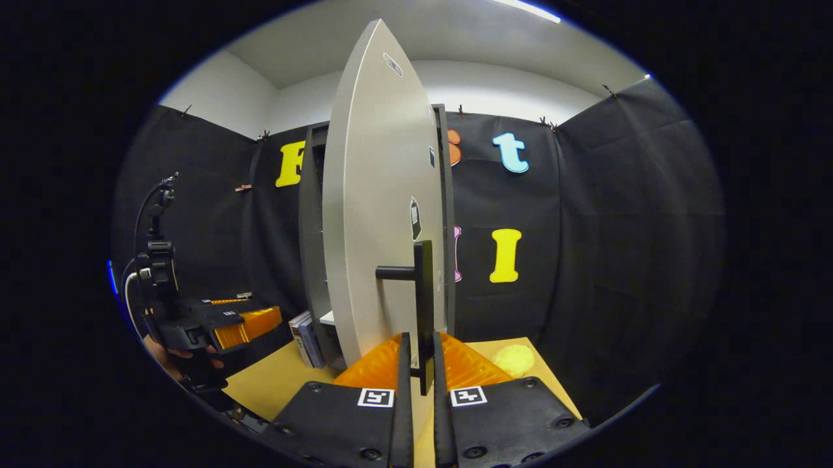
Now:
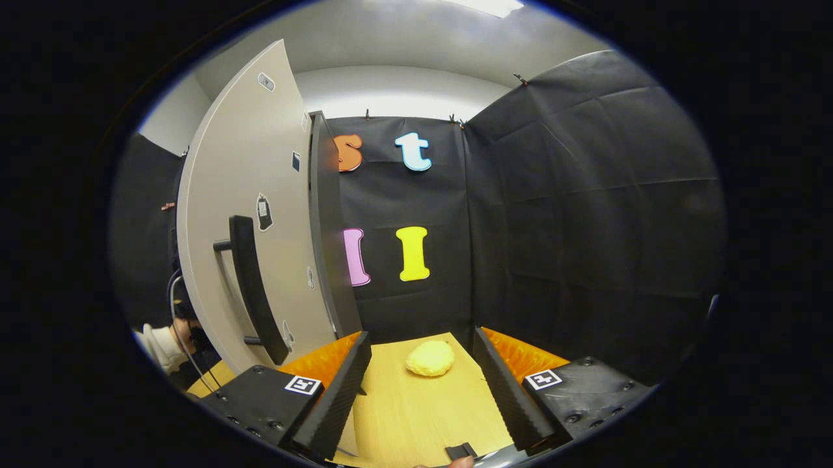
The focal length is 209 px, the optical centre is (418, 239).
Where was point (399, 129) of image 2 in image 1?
[494, 128]
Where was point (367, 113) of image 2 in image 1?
[460, 109]
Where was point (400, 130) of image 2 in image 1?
[496, 129]
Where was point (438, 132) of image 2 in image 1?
[531, 135]
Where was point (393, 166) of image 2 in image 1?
[490, 165]
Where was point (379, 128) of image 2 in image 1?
[475, 125]
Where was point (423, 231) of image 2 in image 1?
[517, 235]
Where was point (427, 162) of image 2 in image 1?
[524, 165]
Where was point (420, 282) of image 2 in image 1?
[507, 285]
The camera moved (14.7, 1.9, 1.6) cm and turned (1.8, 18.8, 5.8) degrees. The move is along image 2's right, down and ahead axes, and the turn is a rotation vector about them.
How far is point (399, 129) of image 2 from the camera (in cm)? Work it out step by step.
Match in image 1: (494, 128)
Lens distortion: too large to triangulate
Depth ≈ 114.6 cm
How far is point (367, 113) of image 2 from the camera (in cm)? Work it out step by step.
Match in image 1: (460, 109)
Lens distortion: too large to triangulate
Depth ≈ 109.1 cm
